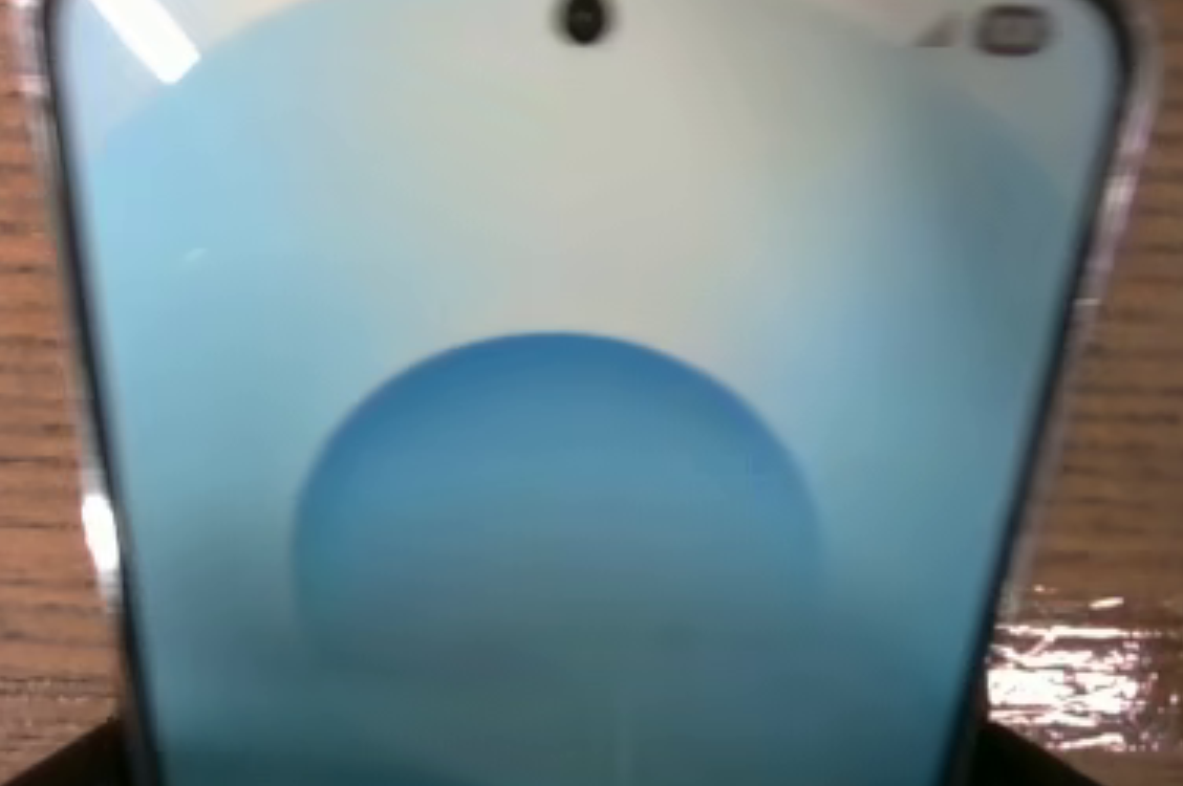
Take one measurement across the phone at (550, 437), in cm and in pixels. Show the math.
Actual span ≈ 6.9 cm
Edge pixels: (86, 437), (1042, 437)
Span in pixels = 1042 - 86 = 956 px
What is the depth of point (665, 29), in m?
0.061
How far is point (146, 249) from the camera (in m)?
0.067
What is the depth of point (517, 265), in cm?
6.7
